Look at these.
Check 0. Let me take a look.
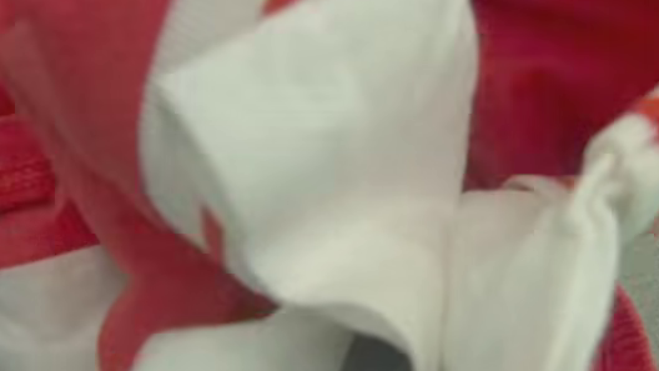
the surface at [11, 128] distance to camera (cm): 15
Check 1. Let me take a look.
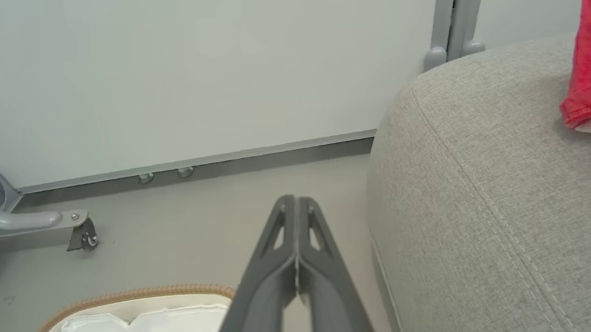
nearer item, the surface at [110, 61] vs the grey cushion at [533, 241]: grey cushion at [533, 241]
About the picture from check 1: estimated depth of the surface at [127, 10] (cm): 53
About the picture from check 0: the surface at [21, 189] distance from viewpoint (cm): 15
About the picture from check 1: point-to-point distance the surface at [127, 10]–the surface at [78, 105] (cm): 22
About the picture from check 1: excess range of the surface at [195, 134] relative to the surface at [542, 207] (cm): 48
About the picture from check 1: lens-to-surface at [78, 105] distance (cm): 63
